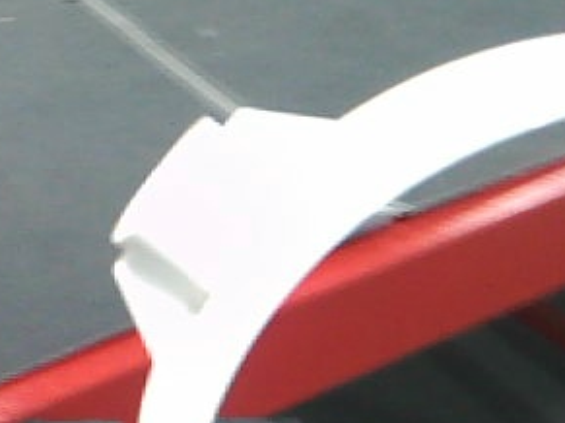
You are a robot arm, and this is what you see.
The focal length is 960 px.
Prompt: From the camera, how far is the surface at x=164, y=80?
Options: 243 centimeters | 96 centimeters | 60 centimeters | 152 centimeters
Response: 96 centimeters

Prompt: Which one is farther, camera-wise: the surface at x=154, y=352 or the surface at x=365, y=84?
Options: the surface at x=365, y=84 | the surface at x=154, y=352
Response: the surface at x=365, y=84

Prompt: Am I right that the surface at x=334, y=356 is closer to the camera than the surface at x=173, y=24, or not?
Options: No | Yes
Response: Yes

Prompt: How far does the surface at x=272, y=210 lie from the point of view of this shot?
Options: 23 centimeters | 11 centimeters | 47 centimeters | 99 centimeters
Response: 11 centimeters

Prompt: Looking at this photo, what's the depth of the surface at x=325, y=229?
Options: 19 centimeters | 6 centimeters | 10 centimeters
Response: 10 centimeters

Prompt: What's the straight distance from the surface at x=154, y=352 over to the surface at x=334, y=356?
Options: 59 centimeters | 127 centimeters
Response: 59 centimeters

